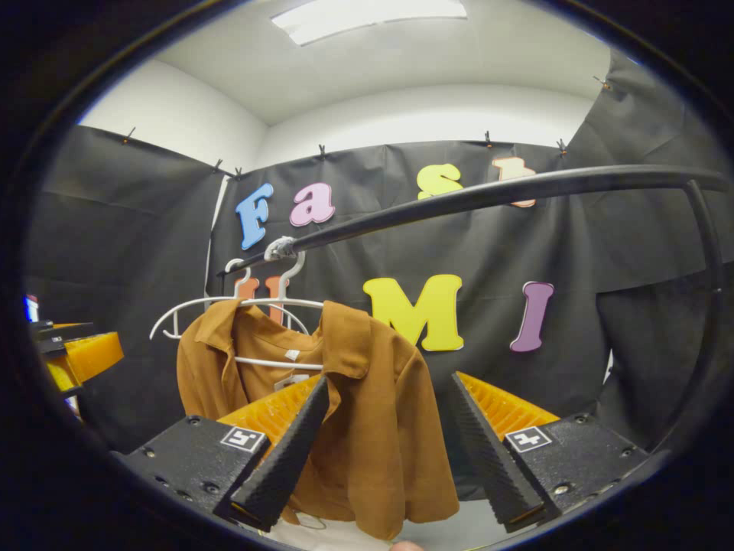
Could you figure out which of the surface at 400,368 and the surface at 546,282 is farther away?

the surface at 546,282

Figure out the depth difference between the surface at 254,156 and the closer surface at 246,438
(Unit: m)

1.666 m

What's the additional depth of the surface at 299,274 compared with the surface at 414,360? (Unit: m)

0.634 m

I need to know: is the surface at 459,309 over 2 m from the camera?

nope

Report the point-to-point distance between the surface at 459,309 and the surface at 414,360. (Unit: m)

0.582 m

